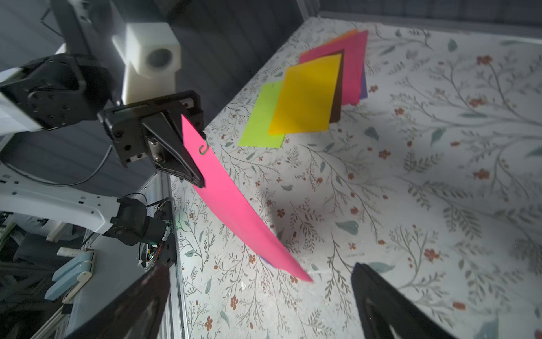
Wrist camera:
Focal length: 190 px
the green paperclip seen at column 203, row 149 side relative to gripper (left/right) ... left
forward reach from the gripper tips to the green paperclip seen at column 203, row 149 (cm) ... 8.8
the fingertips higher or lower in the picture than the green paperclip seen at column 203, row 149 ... lower
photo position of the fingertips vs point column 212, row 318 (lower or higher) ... higher
